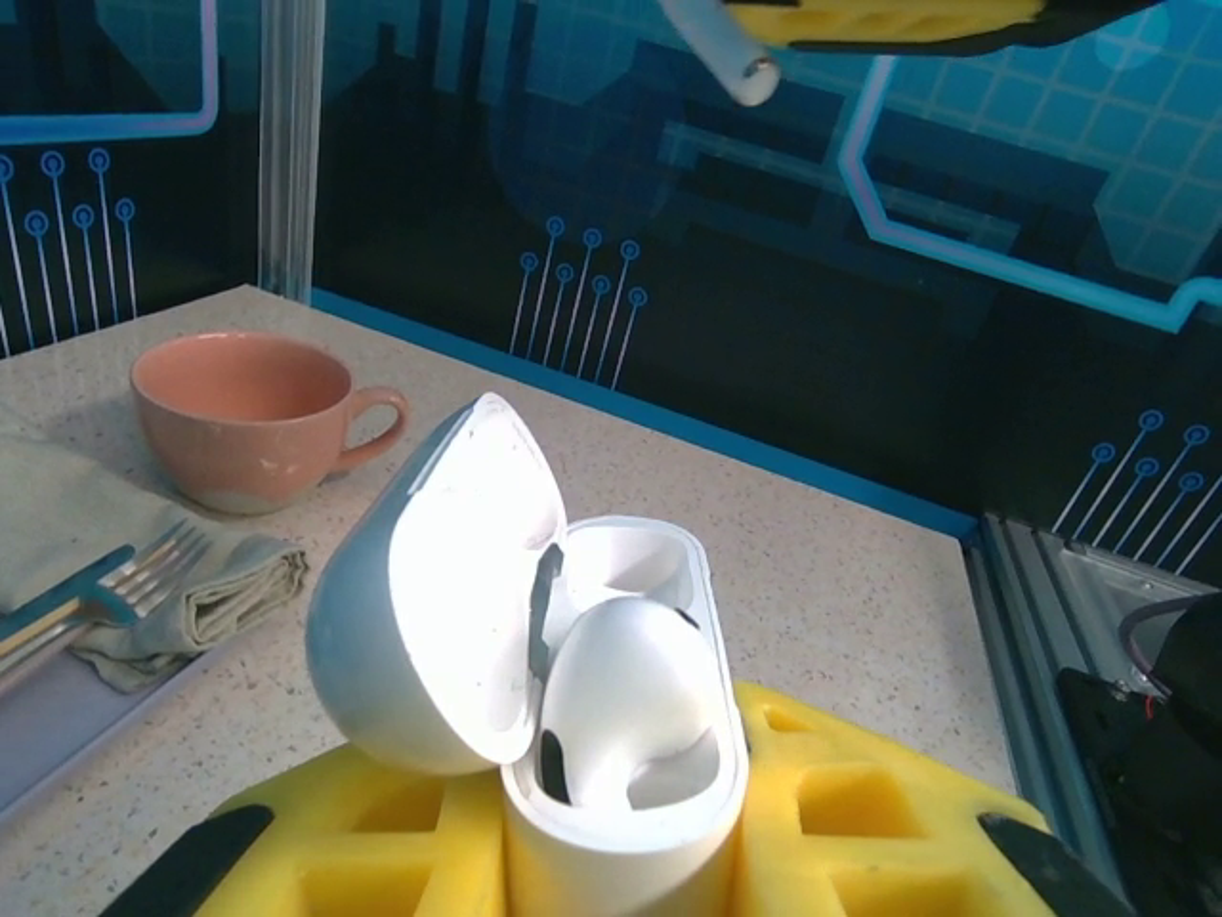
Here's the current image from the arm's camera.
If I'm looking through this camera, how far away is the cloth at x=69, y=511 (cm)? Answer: Roughly 37.4 centimeters.
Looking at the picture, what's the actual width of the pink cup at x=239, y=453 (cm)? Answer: Something like 11.5 centimeters.
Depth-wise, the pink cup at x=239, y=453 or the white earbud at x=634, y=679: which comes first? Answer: I'd say the white earbud.
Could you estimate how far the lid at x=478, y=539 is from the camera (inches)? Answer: Close to 2.9 inches.
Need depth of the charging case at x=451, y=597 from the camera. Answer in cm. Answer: 6.2 centimeters from the camera.
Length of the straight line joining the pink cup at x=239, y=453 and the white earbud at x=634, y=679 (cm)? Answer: Looks like 38.5 centimeters.
